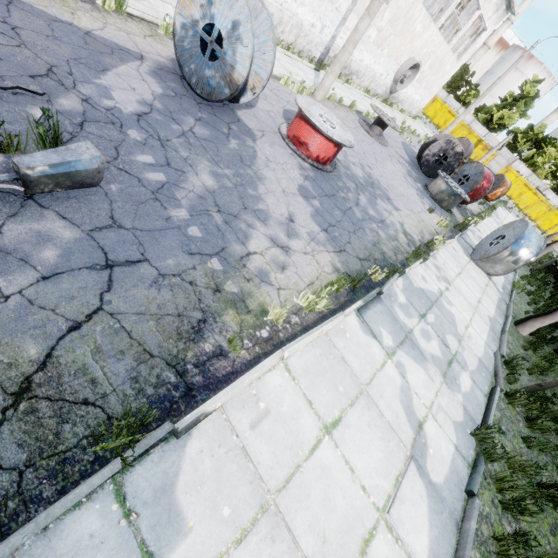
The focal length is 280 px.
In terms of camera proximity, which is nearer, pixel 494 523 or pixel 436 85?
pixel 494 523

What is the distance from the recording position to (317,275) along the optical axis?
5.02 metres

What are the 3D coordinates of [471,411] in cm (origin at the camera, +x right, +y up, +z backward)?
(358, -246, -519)

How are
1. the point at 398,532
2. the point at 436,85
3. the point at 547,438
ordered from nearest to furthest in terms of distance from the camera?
the point at 398,532 < the point at 547,438 < the point at 436,85

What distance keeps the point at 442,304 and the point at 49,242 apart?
26.0ft

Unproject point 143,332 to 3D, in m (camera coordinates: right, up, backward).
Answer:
(-1.39, -0.55, -2.86)

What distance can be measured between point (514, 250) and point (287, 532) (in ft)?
36.6

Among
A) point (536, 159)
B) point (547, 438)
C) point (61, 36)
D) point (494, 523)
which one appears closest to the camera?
point (494, 523)

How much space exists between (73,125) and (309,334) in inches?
175

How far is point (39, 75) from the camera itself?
4117 millimetres

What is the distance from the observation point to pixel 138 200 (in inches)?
149

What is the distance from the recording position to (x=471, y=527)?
138 inches

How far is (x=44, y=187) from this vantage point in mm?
3029

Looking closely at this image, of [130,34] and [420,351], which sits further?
[130,34]

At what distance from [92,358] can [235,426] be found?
1.50 meters

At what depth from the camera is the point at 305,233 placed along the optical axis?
5.59 m

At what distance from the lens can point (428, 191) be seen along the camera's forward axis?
44.6 feet

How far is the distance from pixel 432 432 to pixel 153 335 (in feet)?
14.2

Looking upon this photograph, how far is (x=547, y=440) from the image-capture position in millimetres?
6117

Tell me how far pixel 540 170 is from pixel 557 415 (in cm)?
4922

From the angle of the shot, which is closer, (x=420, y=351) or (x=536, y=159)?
(x=420, y=351)

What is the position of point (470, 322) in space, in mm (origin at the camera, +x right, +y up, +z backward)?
(5145, -1160, -7500)

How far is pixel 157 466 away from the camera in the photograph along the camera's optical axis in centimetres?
232
